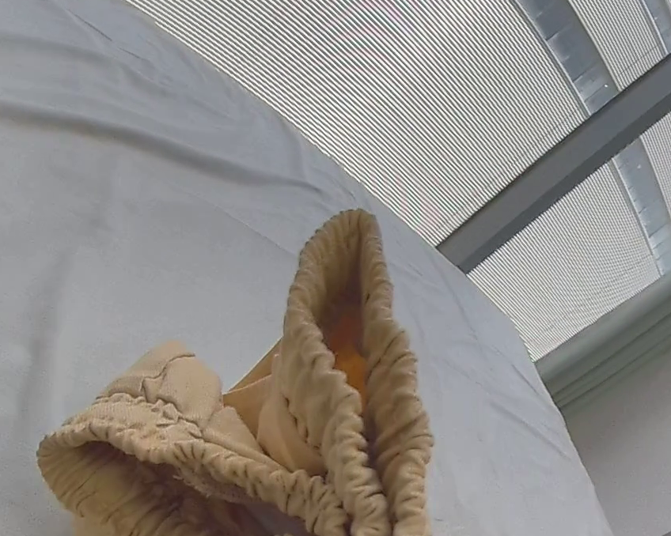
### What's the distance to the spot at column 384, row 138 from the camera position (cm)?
About 126.6 centimeters

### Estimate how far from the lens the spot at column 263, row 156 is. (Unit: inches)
About 28.2 inches

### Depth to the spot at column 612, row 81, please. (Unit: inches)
About 47.4 inches

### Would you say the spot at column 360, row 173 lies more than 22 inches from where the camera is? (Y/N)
Y

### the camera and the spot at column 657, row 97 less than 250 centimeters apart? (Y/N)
Y

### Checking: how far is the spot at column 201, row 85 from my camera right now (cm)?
About 77.6 centimeters

